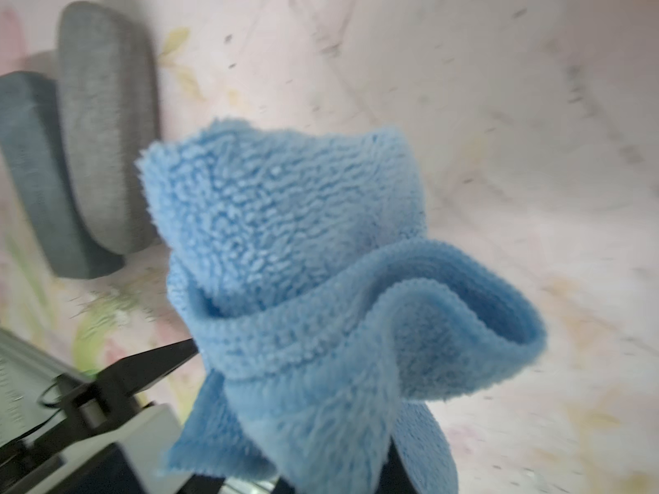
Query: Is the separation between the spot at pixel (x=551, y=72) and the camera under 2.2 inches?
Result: No.
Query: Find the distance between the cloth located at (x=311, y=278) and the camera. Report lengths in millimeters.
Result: 58 millimeters.
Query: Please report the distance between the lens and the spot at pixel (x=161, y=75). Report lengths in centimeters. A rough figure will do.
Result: 20 centimeters.
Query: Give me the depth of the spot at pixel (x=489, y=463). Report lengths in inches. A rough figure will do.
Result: 7 inches.
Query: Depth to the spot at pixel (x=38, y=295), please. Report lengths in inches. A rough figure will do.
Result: 15 inches.
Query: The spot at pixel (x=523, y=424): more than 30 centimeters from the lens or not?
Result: No.
